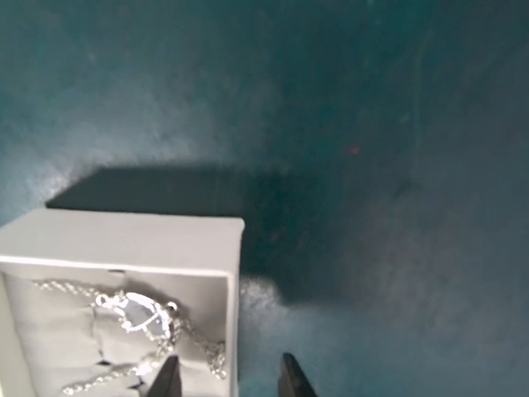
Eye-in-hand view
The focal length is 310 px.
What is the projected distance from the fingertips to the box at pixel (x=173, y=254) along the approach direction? 0.3in
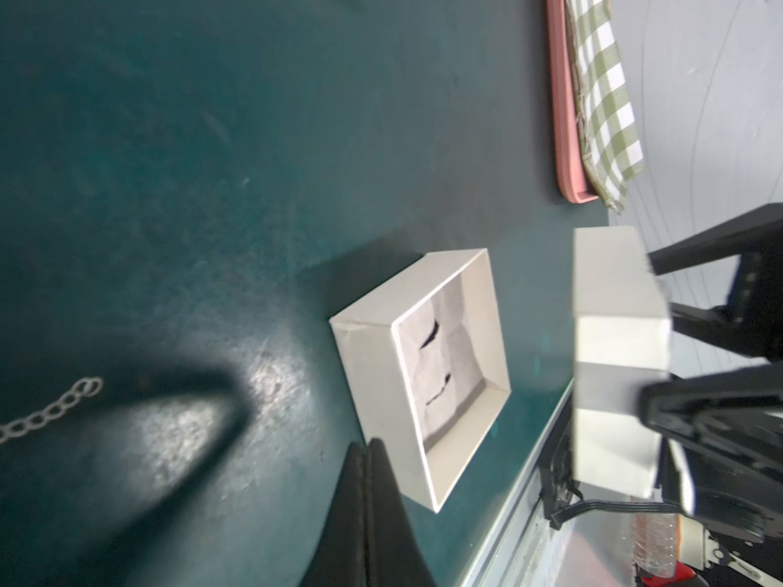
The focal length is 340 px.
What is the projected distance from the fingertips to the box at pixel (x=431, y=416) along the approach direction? 2.2in
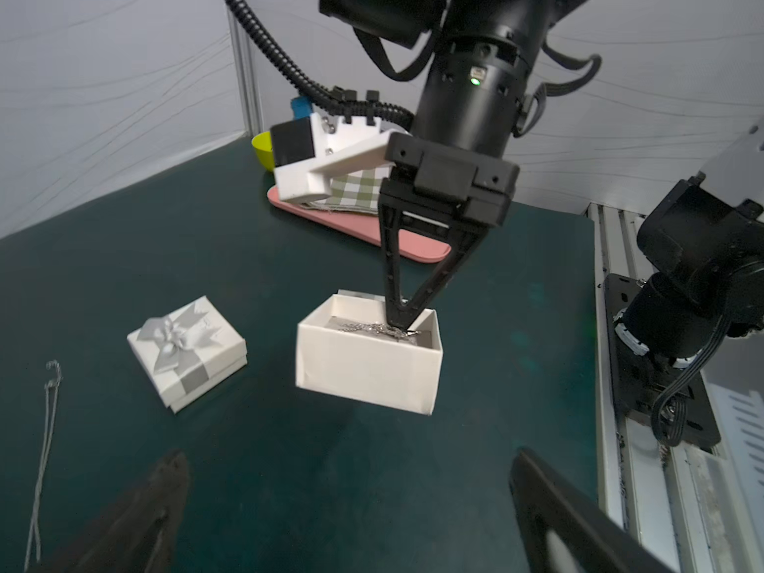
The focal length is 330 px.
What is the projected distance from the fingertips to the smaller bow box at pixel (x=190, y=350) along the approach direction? 6.5in
